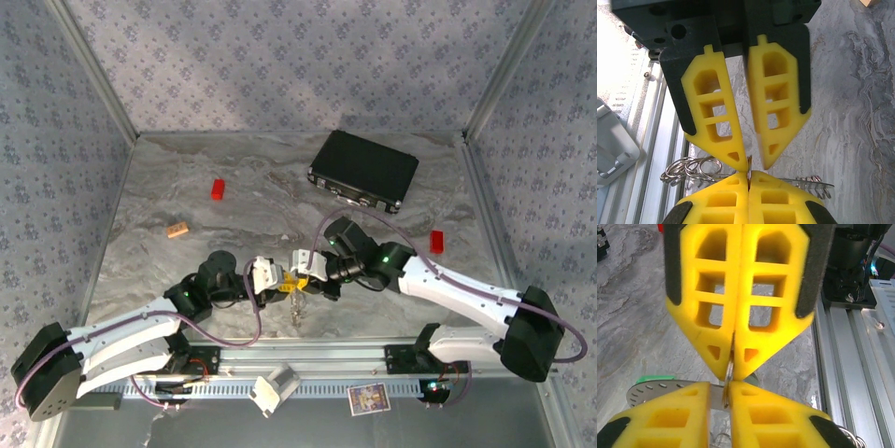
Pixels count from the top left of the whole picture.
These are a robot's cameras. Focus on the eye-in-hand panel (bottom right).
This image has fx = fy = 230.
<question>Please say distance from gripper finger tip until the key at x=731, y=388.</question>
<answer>Close to 0.014 m.</answer>
